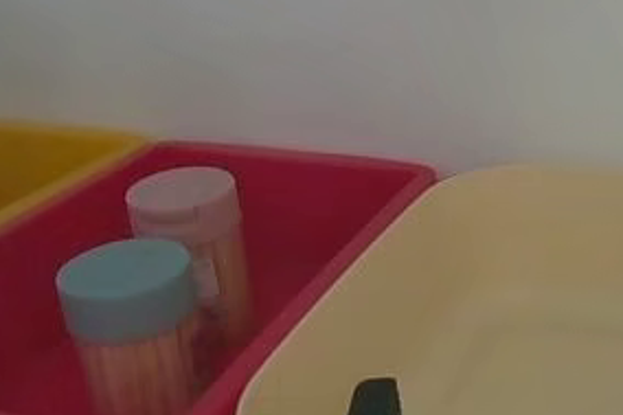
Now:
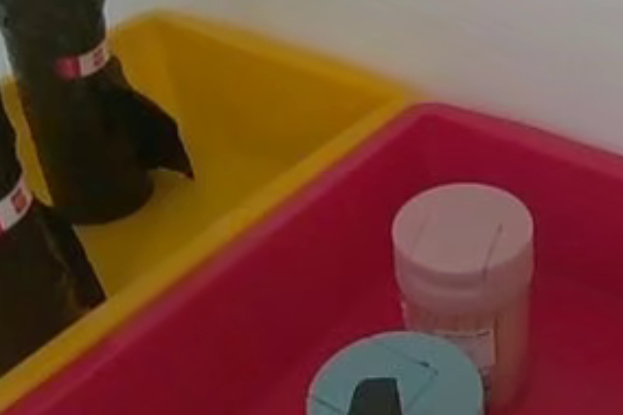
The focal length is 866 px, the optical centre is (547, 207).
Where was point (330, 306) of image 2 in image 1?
hidden
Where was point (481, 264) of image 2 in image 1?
[192, 204]
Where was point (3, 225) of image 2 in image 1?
out of view
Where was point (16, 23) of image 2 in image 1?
out of view
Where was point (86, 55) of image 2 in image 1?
out of view
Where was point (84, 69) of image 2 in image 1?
out of view
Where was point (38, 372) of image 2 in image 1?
out of view
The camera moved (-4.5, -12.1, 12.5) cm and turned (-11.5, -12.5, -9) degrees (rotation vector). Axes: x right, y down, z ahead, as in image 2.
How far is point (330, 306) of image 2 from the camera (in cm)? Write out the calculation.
Match in image 1: hidden, so can't triangulate
Depth ≈ 36.2 cm
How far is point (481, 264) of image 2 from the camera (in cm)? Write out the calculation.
Match in image 1: (192, 204)
Lens distortion: small
Without the rotation = (192, 204) rotated by (11.5, 12.5, 9) degrees = (409, -6)
Disparity in y = -6 − 264 = -270 px
Pixels from centre = -6 − 207 = -213 px
Depth = (focal length × move down − pixels from centre × move ahead) ÷ disparity = (866 × (-12.1) − (-213) × 12.5) ÷ (-270) = (-10478.6 − (-2662.5)) ÷ (-270) = -7816.1 ÷ (-270) = 28.9 cm
